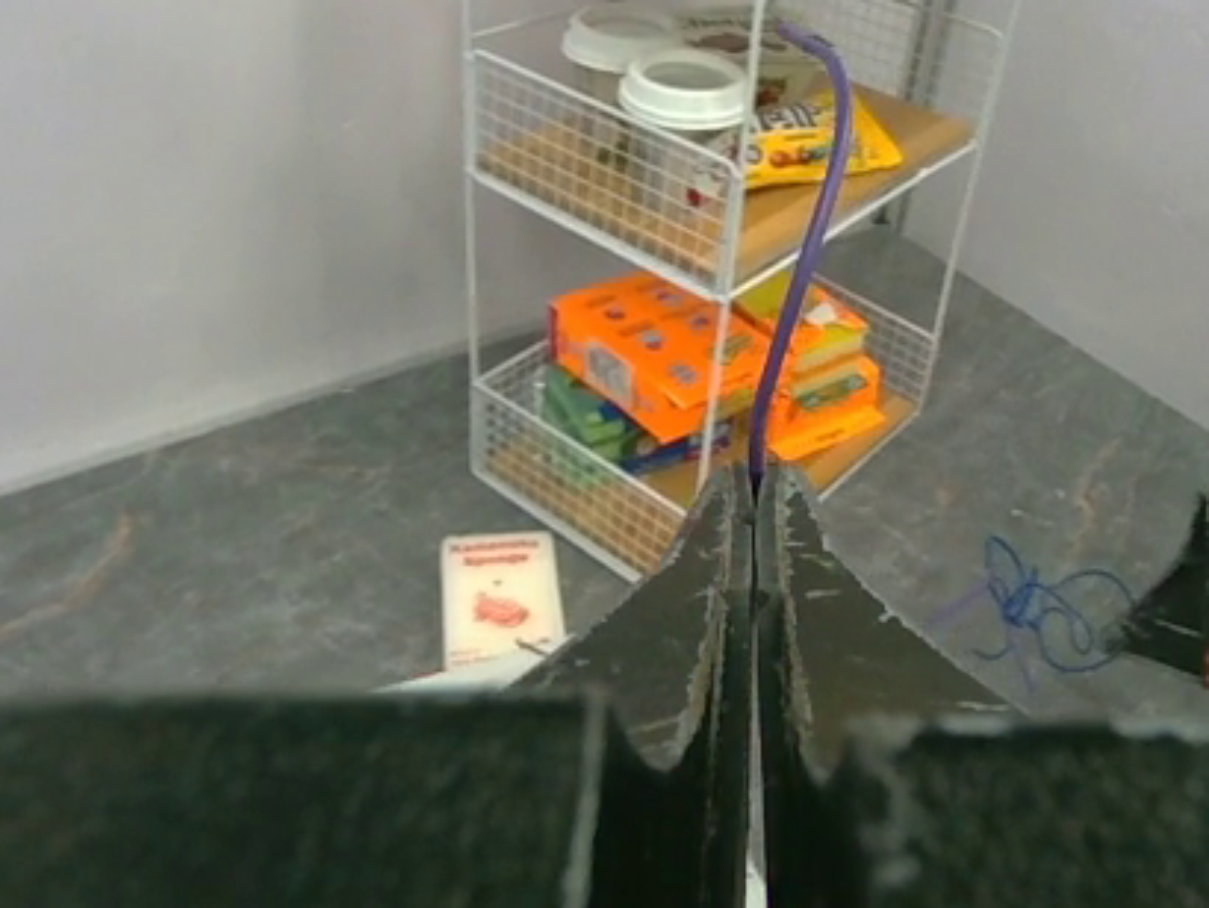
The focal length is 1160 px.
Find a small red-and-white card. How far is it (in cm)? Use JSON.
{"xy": [502, 605], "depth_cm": 68.7}
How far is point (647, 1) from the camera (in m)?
0.911
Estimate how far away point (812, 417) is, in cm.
87.1
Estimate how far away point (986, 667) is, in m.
0.737
